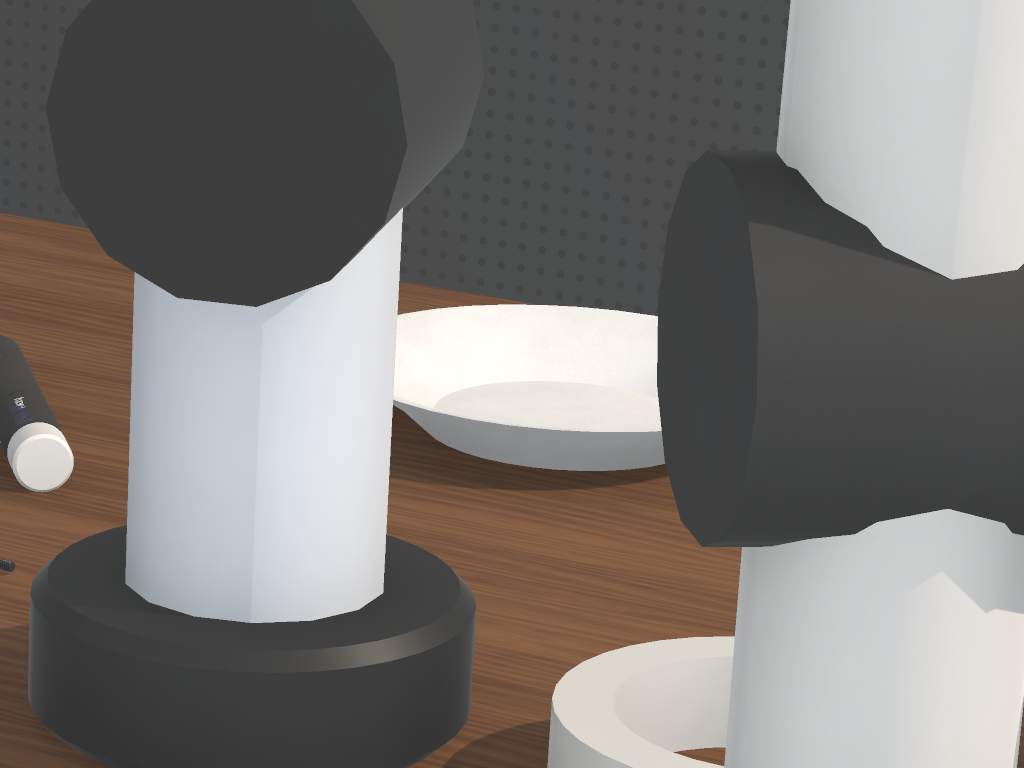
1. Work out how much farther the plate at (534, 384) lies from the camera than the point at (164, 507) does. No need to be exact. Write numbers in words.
thirty-three centimetres
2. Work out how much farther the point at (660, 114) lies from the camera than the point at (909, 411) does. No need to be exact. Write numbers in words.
eighty-eight centimetres
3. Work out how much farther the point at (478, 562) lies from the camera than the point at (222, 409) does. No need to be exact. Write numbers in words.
eighteen centimetres
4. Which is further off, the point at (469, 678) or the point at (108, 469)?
the point at (108, 469)
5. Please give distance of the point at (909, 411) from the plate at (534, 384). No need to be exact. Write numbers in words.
fifty-two centimetres
